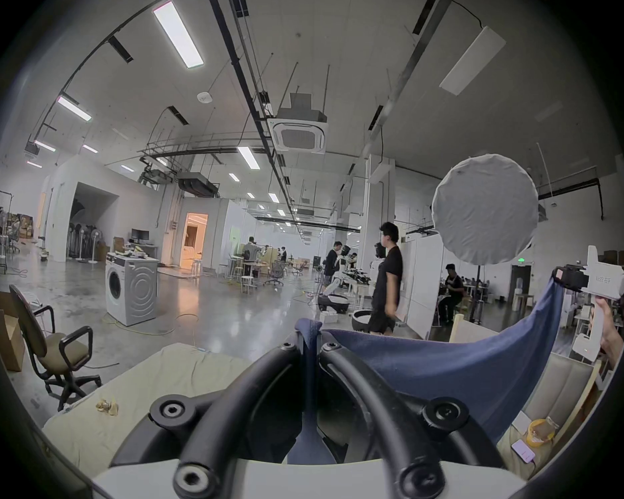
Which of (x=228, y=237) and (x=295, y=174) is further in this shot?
(x=295, y=174)

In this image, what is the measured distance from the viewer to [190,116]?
14.173 ft

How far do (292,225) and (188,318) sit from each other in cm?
577.0

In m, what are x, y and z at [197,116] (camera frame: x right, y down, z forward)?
(-3.658, -4.269, 4.387)

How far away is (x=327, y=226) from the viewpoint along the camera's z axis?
7610 mm

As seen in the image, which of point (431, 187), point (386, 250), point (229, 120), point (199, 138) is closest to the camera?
point (386, 250)

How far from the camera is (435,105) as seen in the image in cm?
313.1

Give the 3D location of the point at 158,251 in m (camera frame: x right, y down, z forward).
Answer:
(-5.724, 0.077, 5.600)

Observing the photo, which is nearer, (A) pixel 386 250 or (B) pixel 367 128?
(A) pixel 386 250

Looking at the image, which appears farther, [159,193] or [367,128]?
[159,193]

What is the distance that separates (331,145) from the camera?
597.4cm

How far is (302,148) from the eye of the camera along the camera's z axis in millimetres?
3370

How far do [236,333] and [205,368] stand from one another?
1778 mm

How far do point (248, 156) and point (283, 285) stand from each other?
433.3cm

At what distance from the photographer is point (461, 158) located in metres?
4.682

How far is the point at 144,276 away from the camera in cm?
173.3

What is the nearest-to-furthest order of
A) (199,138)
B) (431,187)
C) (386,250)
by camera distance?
(386,250)
(199,138)
(431,187)

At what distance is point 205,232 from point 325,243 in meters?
4.705

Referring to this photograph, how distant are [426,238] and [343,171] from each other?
5377 mm

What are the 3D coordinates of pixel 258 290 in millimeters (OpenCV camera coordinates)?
(-1650, 1259, 5588)

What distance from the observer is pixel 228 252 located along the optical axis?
22.206ft

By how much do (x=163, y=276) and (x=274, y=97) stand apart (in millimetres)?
6361

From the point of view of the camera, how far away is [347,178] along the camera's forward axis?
730.5 cm
